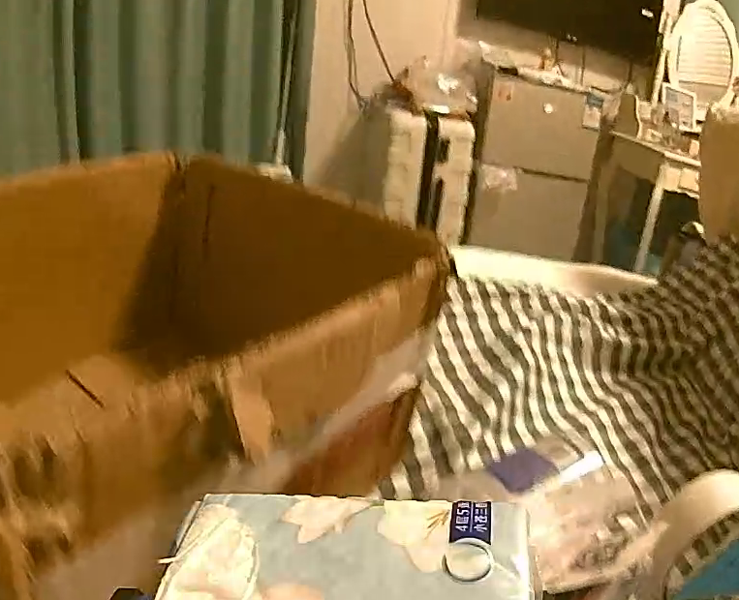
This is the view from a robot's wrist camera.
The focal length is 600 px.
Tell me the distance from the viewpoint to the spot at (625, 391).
46 cm
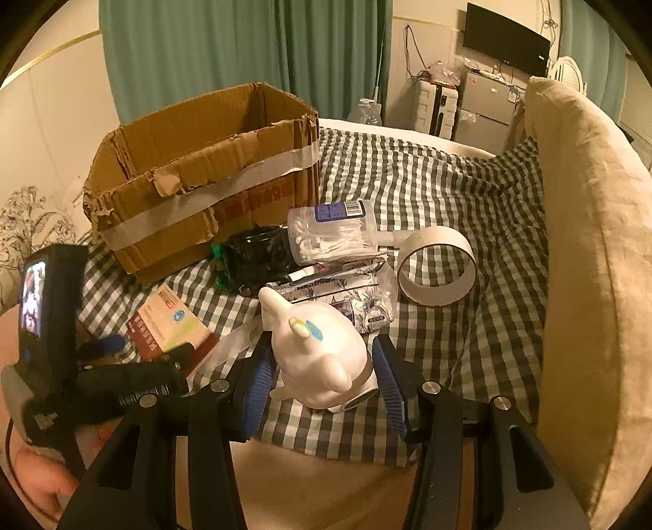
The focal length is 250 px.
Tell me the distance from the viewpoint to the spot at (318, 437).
17 cm
